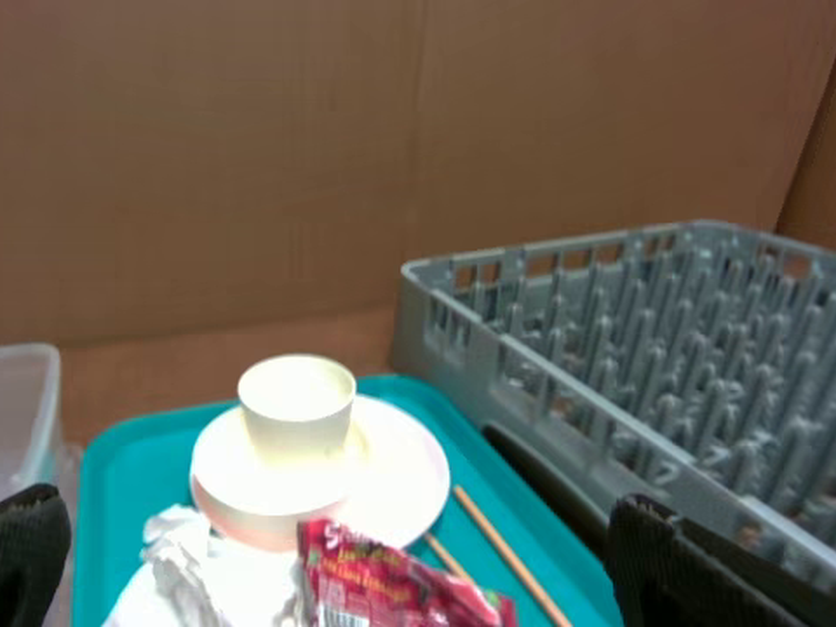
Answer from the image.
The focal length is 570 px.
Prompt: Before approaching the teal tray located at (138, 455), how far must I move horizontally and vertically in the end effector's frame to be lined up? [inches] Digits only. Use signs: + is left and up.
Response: (+6.3, -8.8)

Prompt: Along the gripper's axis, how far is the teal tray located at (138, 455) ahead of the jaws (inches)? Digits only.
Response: 11.1

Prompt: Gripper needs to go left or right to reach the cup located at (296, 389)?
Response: left

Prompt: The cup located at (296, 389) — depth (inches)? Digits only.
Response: 14.9

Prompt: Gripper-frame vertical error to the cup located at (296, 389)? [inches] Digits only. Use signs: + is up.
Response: -5.5

